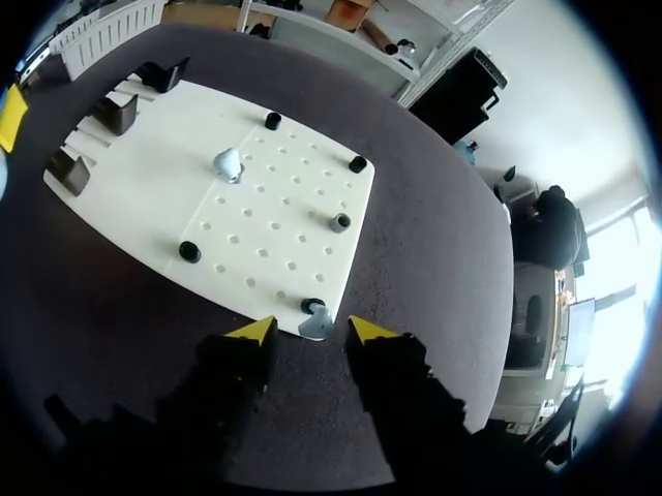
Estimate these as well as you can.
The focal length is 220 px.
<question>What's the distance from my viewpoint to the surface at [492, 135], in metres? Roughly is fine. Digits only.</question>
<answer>1.21</answer>
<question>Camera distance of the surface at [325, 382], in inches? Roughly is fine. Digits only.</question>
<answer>5</answer>
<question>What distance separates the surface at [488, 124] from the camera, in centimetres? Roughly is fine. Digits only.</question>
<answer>115</answer>
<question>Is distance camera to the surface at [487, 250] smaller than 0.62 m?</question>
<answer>yes</answer>
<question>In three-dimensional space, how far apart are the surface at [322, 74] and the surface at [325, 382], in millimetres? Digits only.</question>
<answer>336</answer>
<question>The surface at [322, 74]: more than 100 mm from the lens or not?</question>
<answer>yes</answer>
